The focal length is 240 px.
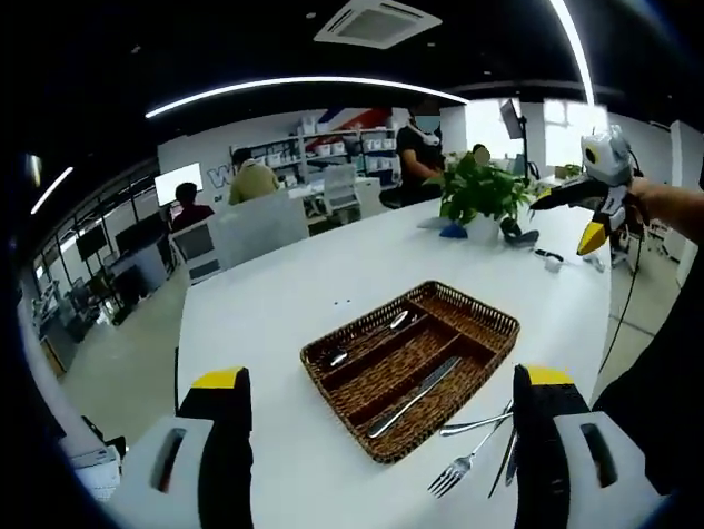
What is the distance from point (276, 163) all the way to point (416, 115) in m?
3.939

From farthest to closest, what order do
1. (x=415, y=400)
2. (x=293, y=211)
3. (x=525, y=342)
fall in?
(x=293, y=211) > (x=525, y=342) > (x=415, y=400)

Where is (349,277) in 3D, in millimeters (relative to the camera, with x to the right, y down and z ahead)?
(-7, 41, 717)

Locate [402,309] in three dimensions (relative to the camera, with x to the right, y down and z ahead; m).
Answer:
(0.111, 0.099, 0.507)

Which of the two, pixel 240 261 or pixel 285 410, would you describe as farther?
pixel 240 261

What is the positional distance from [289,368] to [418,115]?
1.622 metres

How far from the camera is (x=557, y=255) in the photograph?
0.587 m

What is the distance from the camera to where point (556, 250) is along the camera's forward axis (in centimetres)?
64.2

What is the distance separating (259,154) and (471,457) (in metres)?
5.325

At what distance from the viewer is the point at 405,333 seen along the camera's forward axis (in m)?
0.422

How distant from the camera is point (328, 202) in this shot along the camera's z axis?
2.707 m

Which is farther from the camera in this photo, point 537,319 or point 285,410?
point 537,319

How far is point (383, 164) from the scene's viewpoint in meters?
5.004

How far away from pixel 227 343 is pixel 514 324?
0.653 meters

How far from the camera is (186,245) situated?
5.489 feet

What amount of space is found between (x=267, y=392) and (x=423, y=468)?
0.300m

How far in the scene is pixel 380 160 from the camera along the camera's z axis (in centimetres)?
497.4

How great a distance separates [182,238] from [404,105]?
576.6 cm

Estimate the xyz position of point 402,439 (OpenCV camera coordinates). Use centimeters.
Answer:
(6.5, 24.7, 26.0)

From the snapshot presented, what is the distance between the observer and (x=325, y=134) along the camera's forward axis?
4.561 m

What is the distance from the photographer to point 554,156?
3042 millimetres

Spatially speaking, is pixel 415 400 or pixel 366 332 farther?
pixel 366 332

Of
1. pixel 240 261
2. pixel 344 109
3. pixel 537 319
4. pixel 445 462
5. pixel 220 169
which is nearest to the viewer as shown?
pixel 445 462
